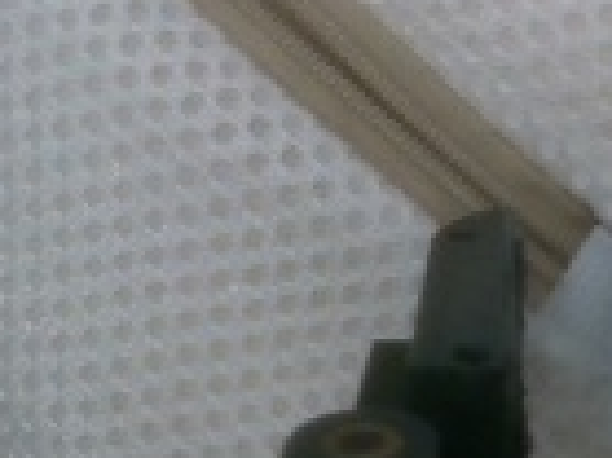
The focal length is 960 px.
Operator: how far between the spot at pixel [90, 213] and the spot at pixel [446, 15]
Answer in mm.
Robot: 44 millimetres
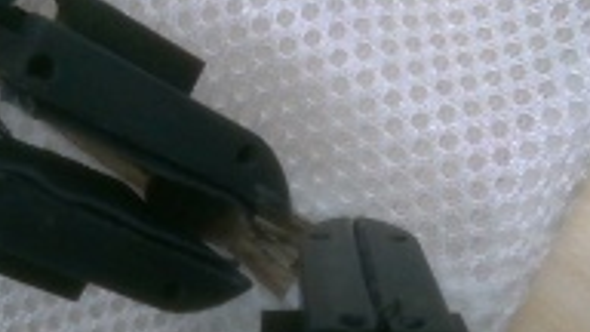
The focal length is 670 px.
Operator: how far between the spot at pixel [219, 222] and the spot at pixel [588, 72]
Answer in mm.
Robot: 63 millimetres
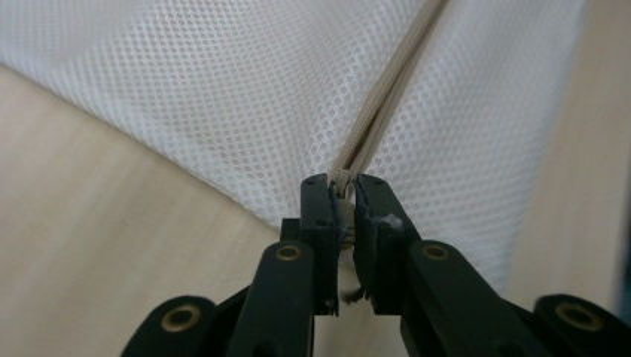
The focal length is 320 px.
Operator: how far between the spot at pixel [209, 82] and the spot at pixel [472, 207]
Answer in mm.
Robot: 137 millimetres
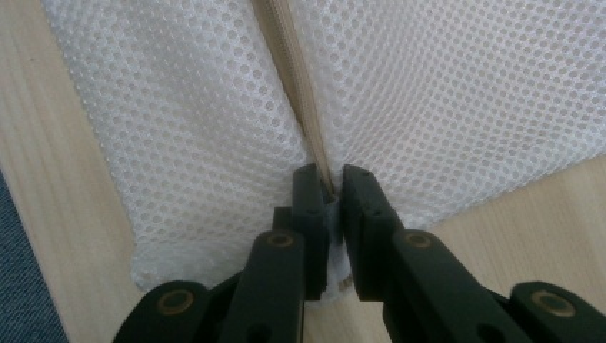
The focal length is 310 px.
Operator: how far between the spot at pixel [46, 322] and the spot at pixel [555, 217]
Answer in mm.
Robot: 215 millimetres
